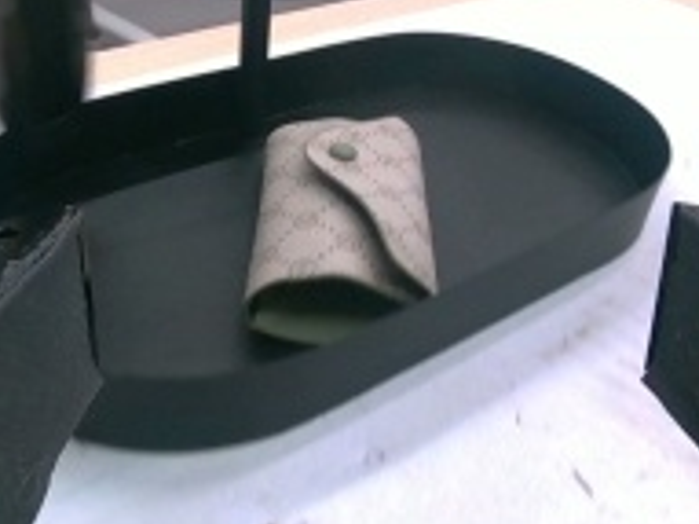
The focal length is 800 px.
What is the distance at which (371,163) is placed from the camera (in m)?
0.284

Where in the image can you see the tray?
(605, 199)

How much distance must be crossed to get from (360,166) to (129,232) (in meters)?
0.088

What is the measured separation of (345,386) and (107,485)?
71mm

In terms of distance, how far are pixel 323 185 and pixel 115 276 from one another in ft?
0.258

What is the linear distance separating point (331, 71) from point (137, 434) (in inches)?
8.44

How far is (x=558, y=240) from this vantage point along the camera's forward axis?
27.0cm

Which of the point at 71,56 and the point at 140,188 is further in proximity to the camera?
the point at 140,188

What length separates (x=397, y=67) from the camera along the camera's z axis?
389 millimetres

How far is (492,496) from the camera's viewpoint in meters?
0.219

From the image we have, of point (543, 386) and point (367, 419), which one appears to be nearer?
point (367, 419)

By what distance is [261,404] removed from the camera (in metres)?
0.213

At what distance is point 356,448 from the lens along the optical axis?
226 millimetres

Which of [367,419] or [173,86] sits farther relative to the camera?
[173,86]

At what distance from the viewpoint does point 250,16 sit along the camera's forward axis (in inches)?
12.22

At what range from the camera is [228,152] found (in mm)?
338

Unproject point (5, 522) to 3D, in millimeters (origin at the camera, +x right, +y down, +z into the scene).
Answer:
(-34, 26, 77)

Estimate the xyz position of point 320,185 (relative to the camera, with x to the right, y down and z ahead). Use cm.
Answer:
(-1.1, -2.7, 27.6)
